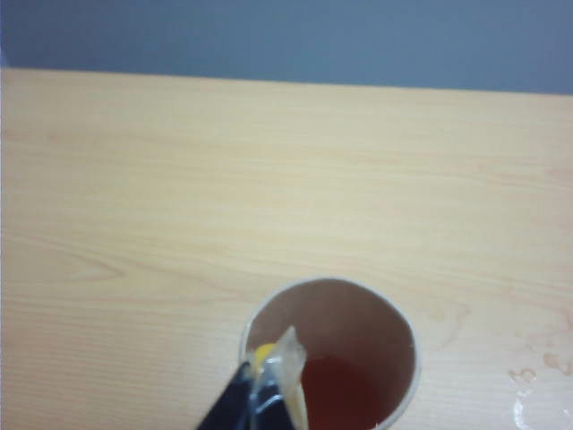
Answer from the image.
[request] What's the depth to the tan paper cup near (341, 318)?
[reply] 8.0 inches
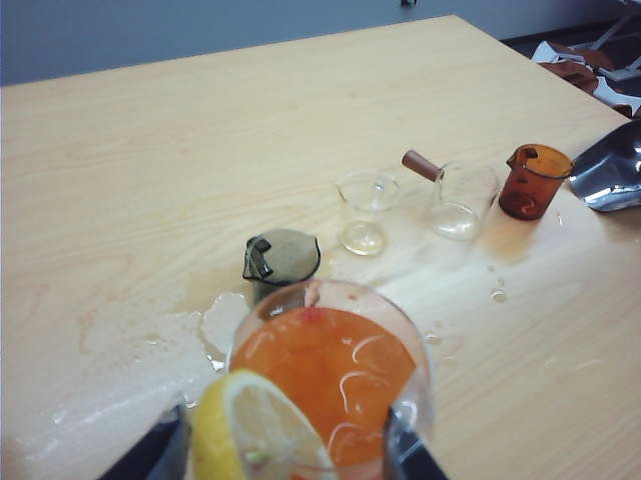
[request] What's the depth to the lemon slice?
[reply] 4.2 inches
